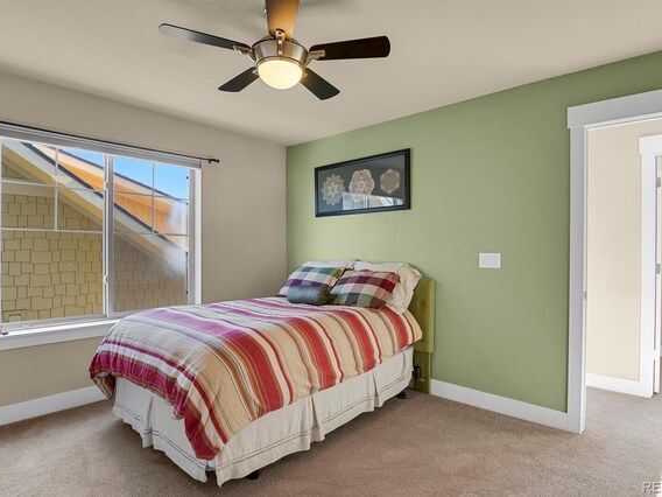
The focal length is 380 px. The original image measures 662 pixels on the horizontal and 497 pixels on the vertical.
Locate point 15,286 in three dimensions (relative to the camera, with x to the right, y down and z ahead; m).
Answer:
(-2.33, 0.28, 2.89)

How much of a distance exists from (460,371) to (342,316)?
121 centimetres

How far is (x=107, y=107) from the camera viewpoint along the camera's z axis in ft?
10.5

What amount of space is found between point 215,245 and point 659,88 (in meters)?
3.72

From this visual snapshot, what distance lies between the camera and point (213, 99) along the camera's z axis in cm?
312

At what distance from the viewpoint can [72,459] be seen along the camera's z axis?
2266mm

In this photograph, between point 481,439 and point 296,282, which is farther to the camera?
point 296,282

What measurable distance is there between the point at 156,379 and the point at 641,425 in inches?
125

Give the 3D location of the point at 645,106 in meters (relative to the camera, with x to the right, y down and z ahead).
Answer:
(1.94, -0.87, 2.26)

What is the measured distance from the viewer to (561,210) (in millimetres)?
2585

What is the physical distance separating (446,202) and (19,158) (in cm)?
338

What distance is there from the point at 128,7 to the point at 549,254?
2953mm

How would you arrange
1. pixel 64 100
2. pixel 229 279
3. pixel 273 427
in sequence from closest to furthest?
pixel 273 427 < pixel 64 100 < pixel 229 279

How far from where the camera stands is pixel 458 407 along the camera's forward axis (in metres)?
2.93

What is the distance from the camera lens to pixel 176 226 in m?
3.77

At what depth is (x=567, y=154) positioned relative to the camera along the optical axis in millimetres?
2562

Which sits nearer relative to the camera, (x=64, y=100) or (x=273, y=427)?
(x=273, y=427)

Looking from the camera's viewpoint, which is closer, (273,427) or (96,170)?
(273,427)

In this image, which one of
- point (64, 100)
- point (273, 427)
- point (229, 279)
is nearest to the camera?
point (273, 427)

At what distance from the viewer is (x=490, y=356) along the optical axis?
2.92m

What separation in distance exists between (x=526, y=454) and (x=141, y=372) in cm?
230

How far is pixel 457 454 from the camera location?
2240 millimetres

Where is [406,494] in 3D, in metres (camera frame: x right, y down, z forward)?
(0.38, 1.23, 1.89)
